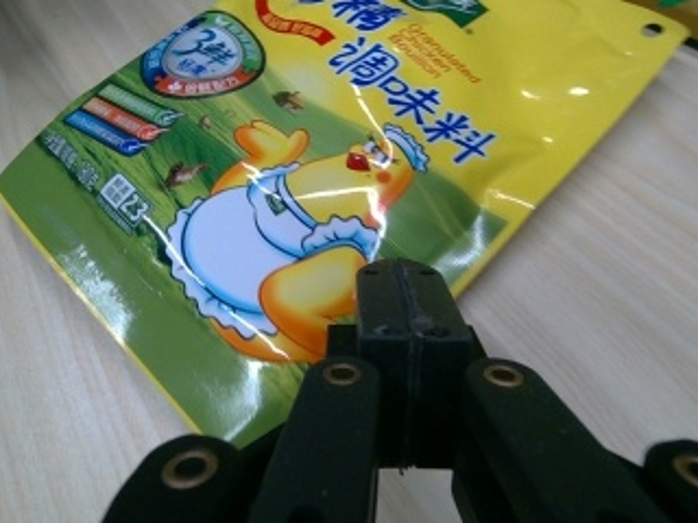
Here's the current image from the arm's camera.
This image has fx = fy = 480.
**Depth to the spot at pixel (9, 123), please. Tell me briefly.**
Roughly 19.1cm.

**please estimate depth for the spot at pixel (465, 223)
Tell me briefly.**
Depth: 14.0cm.

**At what distance from the camera does the spot at pixel (574, 101) appear? Tell me briefly.**
15.8cm, roughly.

**What's the depth of the spot at pixel (537, 242) in this frame? Tell me briefly.**
Around 14.7cm.

**Depth reading at the spot at pixel (646, 188)? Tell me briefly.**
Depth: 15.4cm.

**What depth would a depth sensor at the camera report for the spot at pixel (474, 384)? Tell me briefly.**
It's about 6.8cm away.

**how far away is the spot at pixel (365, 319) from the camera in this shot
Tell me briefly.**
About 7.9cm.

